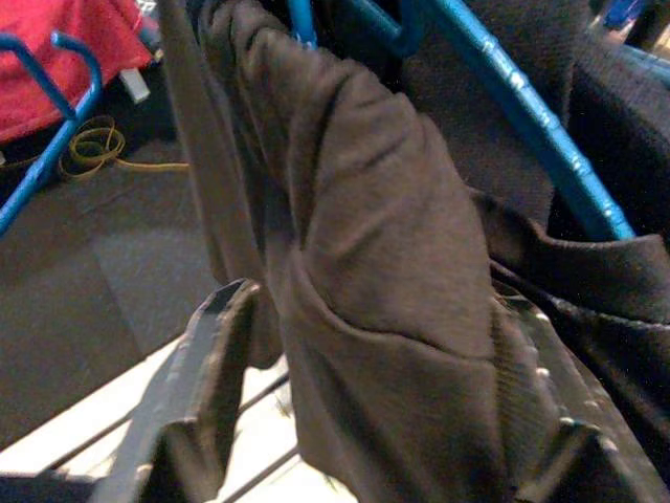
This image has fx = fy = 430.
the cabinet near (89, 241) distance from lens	No cabinet visible.
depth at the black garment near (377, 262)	80 millimetres.
